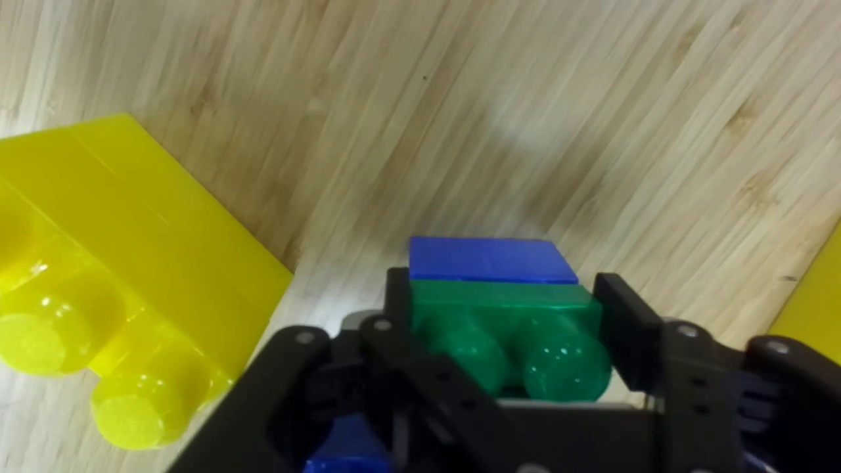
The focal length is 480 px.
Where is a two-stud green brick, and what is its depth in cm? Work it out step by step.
Position in the image: (515, 330)
Edges: (509, 386), (512, 283)
Apparent size = sqrt((512 - 509)^2 + (386 - 283)^2) = 103 px
Actual size: about 3.4 cm
Depth = focal length * actual size / apparent size = 480 * 3.4 / 103 = 15.8 cm
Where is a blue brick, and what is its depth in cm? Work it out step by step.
Position in the image: (489, 260)
Edges: (409, 257), (566, 263)
Apparent size = sqrt((566 - 409)^2 + (263 - 257)^2) = 157 px
Actual size: about 6.0 cm
Depth = focal length * actual size / apparent size = 480 * 6.0 / 157 = 18.3 cm
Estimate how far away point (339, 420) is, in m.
0.133
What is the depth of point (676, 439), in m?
0.077
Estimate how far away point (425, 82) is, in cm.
18.5
